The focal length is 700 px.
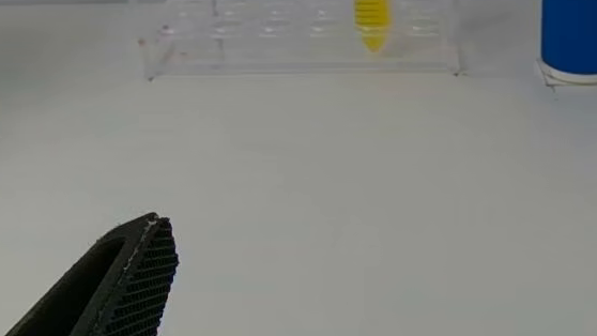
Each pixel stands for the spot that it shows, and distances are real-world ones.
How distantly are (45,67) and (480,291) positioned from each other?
41.0 cm

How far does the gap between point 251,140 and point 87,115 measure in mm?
126

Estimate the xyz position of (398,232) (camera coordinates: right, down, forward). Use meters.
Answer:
(0.052, 0.034, 0.358)

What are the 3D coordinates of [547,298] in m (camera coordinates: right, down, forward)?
(0.114, 0.059, 0.305)

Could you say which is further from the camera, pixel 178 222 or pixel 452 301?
pixel 178 222

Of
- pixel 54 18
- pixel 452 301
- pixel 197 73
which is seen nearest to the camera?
pixel 452 301

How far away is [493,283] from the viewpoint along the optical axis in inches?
12.49

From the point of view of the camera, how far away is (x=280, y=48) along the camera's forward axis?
1.819ft

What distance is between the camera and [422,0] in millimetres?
620

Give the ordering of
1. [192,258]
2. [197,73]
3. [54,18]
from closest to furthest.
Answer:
[192,258]
[197,73]
[54,18]

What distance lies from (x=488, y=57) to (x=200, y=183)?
0.858 ft

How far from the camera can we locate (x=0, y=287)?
0.347m

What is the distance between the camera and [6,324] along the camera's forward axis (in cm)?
32.2

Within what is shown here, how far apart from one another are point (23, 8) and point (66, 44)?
0.401 feet

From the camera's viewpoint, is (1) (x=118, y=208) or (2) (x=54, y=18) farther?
(2) (x=54, y=18)

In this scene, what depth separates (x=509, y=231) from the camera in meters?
0.350

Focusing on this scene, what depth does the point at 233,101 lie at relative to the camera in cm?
50.6

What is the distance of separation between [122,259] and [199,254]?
248 mm

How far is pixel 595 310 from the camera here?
0.294 meters

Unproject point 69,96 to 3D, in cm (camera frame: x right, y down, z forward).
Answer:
(-16.1, -4.8, 53.1)

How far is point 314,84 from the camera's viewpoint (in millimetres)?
522

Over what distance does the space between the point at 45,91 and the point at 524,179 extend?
0.351 metres

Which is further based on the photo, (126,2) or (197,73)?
(126,2)
